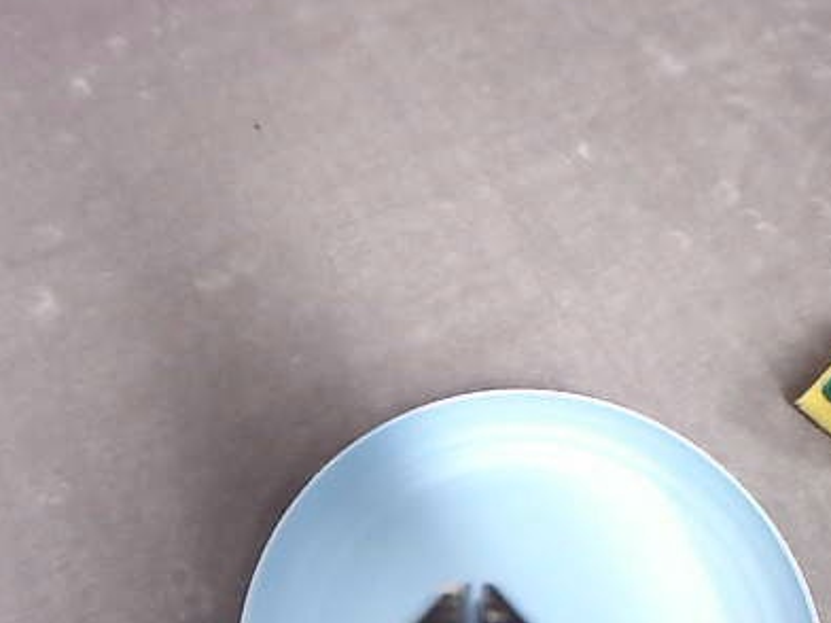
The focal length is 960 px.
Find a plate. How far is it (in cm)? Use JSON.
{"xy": [647, 568], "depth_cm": 36.7}
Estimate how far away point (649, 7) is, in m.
0.515
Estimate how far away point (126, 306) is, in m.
0.417
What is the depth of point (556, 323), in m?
0.423
